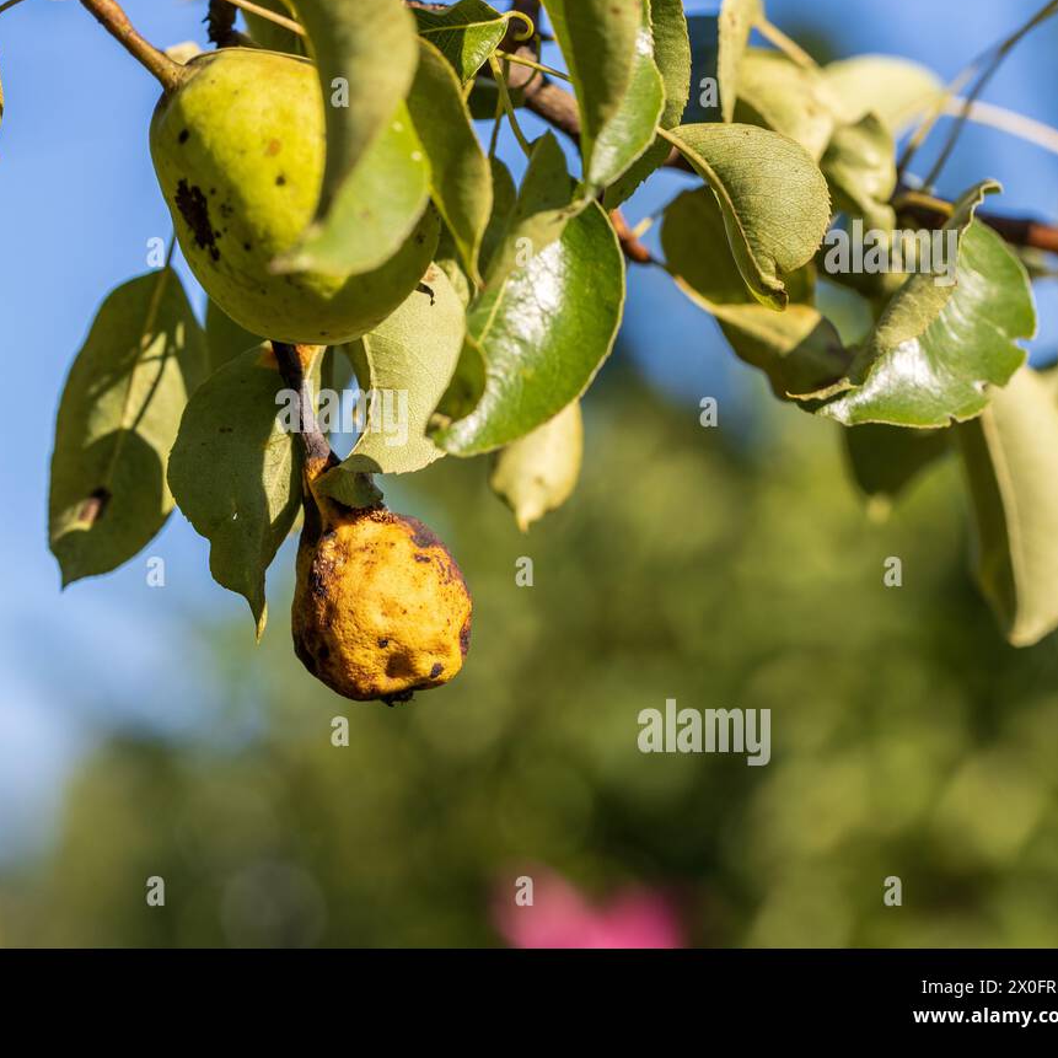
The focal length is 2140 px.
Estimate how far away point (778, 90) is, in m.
0.614
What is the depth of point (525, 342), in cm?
42.0
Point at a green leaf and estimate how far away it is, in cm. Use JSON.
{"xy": [537, 315], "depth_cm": 42.3}
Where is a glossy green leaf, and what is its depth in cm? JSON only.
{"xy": [359, 118], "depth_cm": 35.7}
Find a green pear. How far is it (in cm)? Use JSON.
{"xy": [267, 198], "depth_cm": 41.2}
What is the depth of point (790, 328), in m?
0.580
